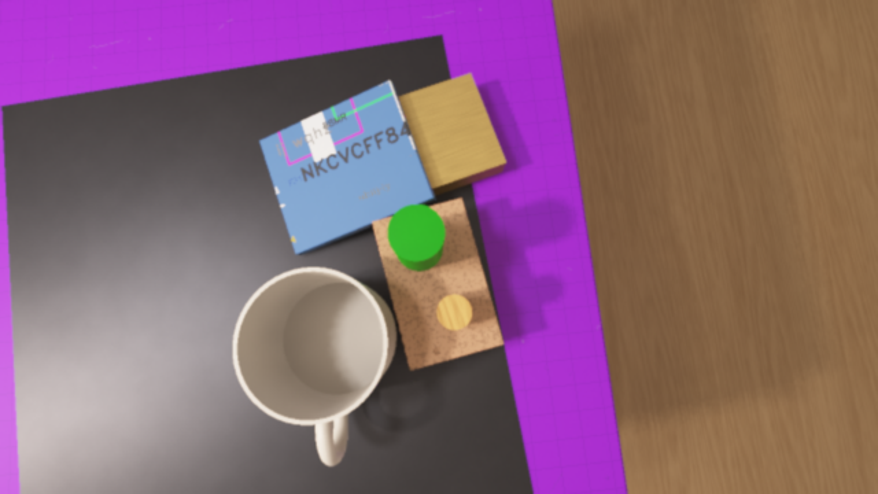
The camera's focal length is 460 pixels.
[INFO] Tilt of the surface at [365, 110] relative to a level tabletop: 13°
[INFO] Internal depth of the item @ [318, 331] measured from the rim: 8.0 cm
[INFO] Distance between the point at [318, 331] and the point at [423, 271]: 9.8 cm
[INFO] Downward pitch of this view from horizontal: 82°
